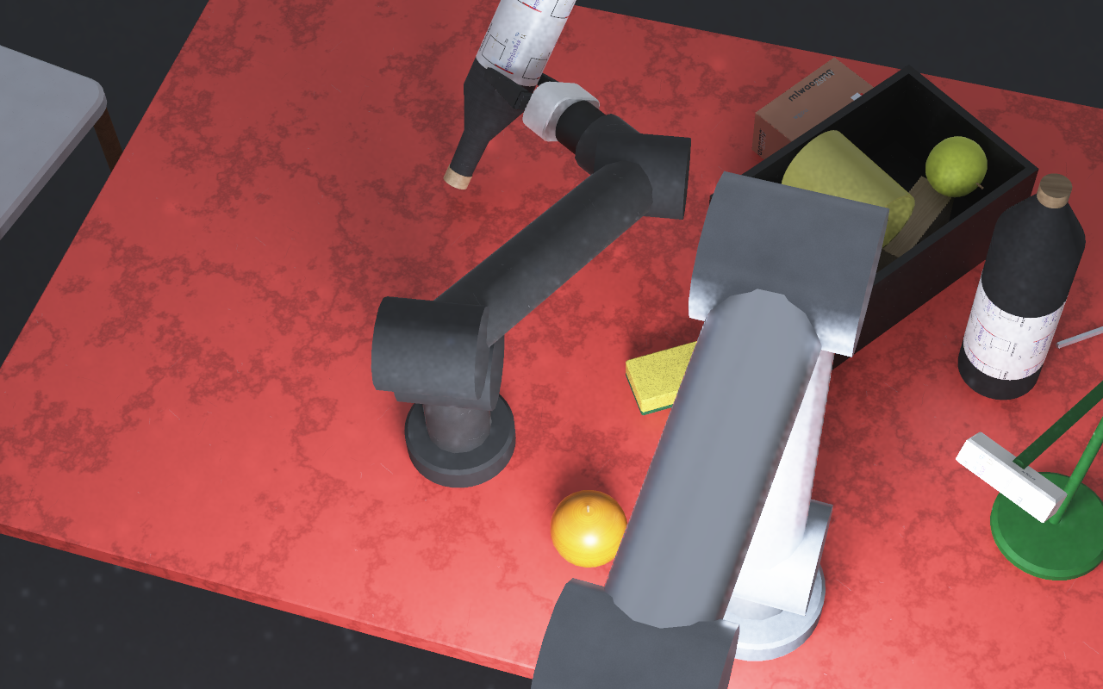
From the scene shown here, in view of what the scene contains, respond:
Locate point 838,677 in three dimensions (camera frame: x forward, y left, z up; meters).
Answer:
(1.735, -0.281, -0.326)

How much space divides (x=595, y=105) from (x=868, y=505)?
0.531 m

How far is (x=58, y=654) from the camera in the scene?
8.660 ft

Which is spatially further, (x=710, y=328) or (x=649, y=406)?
(x=649, y=406)

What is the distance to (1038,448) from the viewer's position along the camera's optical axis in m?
1.497

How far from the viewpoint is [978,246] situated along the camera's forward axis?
77.55 inches

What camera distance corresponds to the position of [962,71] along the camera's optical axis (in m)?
3.225

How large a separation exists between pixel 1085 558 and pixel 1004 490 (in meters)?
0.345

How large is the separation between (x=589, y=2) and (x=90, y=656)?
152.8 cm

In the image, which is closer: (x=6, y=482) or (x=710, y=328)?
(x=710, y=328)

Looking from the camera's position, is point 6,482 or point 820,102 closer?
point 6,482

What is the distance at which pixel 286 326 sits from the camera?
1992mm

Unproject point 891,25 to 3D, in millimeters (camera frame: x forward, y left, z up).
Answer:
(3295, -633, 594)

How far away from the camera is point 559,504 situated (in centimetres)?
179.1

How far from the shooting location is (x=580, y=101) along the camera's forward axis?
1.934 metres

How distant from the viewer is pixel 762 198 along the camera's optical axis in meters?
1.214

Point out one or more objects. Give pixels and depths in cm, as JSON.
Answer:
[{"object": "bottle", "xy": [516, 58], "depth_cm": 196.1}]

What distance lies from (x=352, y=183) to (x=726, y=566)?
105.1cm
